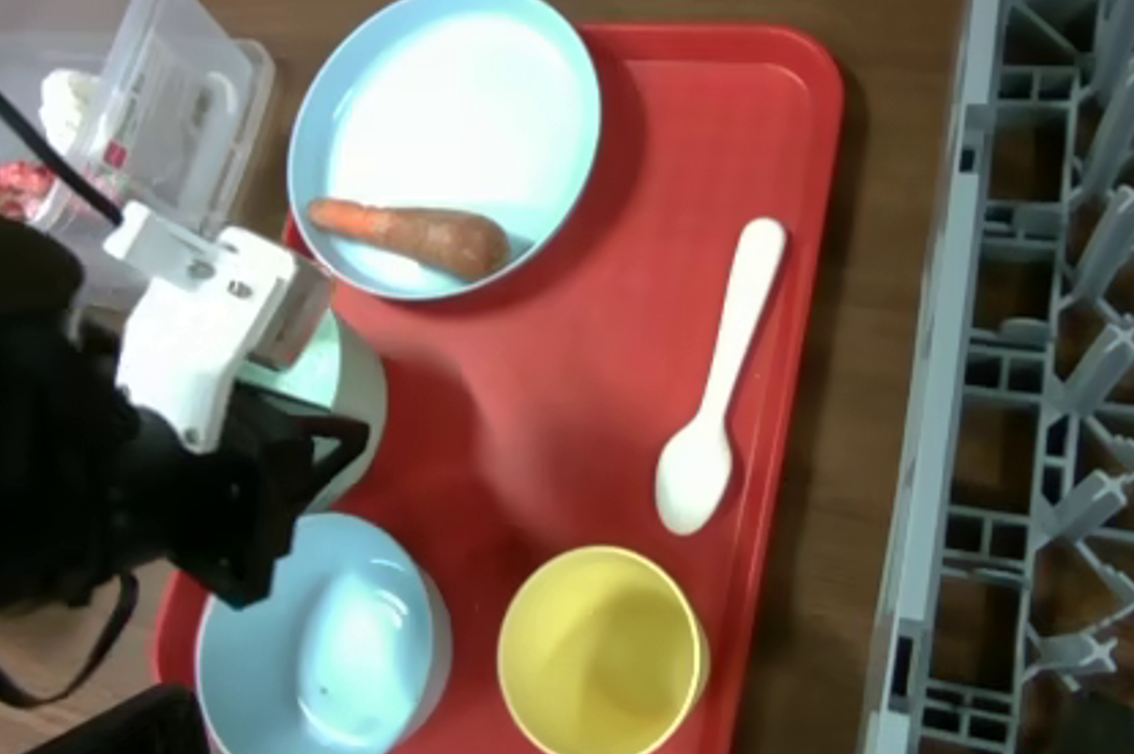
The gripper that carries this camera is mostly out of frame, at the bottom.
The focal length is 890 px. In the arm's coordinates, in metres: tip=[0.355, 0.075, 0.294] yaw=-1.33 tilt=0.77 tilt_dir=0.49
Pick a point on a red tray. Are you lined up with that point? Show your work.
Red tray: pixel (547, 370)
Going straight down, the gripper lands at: (795, 699)
Gap right in the image ~ -0.116 m
Gap up in the image ~ 0.158 m
Image right, in the arm's axes = (cos(yaw), sin(yaw)) = (cos(-1.33), sin(-1.33)) = (0.238, -0.971)
Image up, in the arm's axes = (-sin(yaw), cos(yaw)) = (0.971, 0.238)
Move = gap right * image right + gap up * image up = -0.116 * (0.238, -0.971) + 0.158 * (0.971, 0.238) = (0.126, 0.150) m
Target = tip + move = (0.355, 0.075) + (0.126, 0.150) = (0.481, 0.225) m
Length of the move = sqrt(0.126**2 + 0.150**2) = 0.196 m
Lined up (within 0.02 m)? 0.196 >= 0.02, so no
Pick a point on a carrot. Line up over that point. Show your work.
Carrot: pixel (446, 239)
Going straight down, the gripper lands at: (795, 699)
Gap right in the image ~ -0.159 m
Gap up in the image ~ 0.218 m
Image right, in the arm's axes = (cos(yaw), sin(yaw)) = (cos(-1.33), sin(-1.33)) = (0.238, -0.971)
Image up, in the arm's axes = (-sin(yaw), cos(yaw)) = (0.971, 0.238)
Move = gap right * image right + gap up * image up = -0.159 * (0.238, -0.971) + 0.218 * (0.971, 0.238) = (0.174, 0.206) m
Target = tip + move = (0.355, 0.075) + (0.174, 0.206) = (0.529, 0.281) m
Length of the move = sqrt(0.174**2 + 0.206**2) = 0.270 m
Lined up before moving (within 0.02 m)? 0.270 >= 0.02, so no
